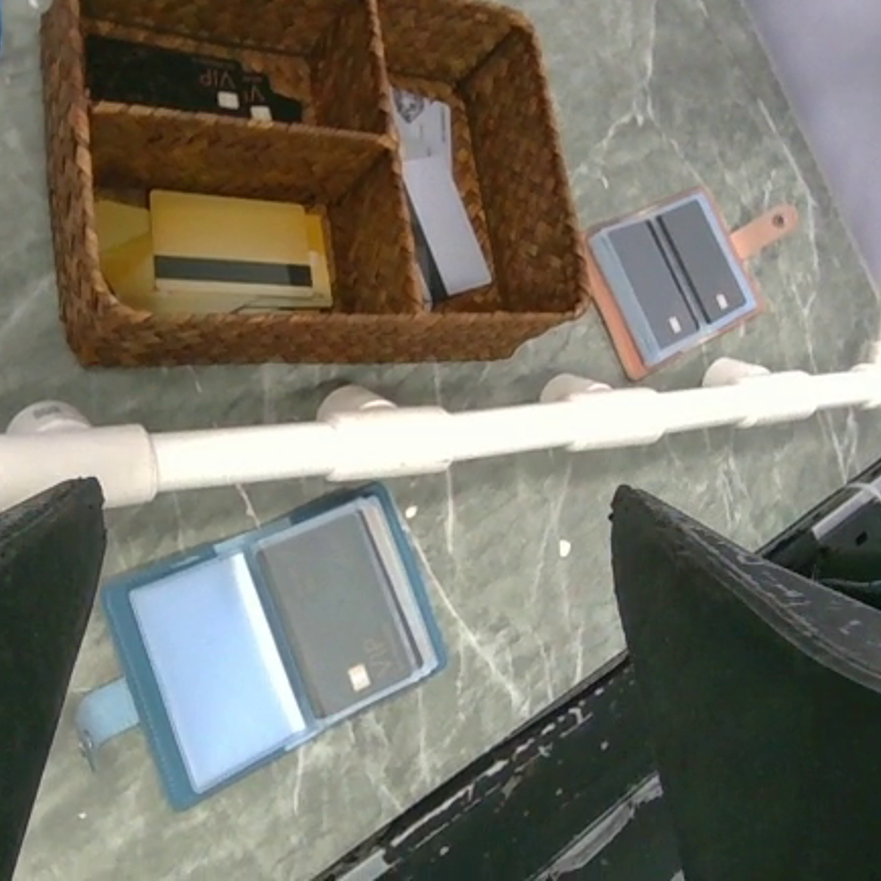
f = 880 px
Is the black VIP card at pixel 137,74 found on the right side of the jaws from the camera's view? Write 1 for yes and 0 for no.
0
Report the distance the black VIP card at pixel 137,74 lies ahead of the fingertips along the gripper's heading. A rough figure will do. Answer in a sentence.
The forward offset of the black VIP card at pixel 137,74 from the gripper's fingertips along the gripper's pointing direction is 34 centimetres.
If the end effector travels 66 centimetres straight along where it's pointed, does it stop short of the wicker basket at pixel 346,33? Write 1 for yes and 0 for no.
0
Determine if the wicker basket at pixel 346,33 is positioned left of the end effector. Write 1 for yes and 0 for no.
1
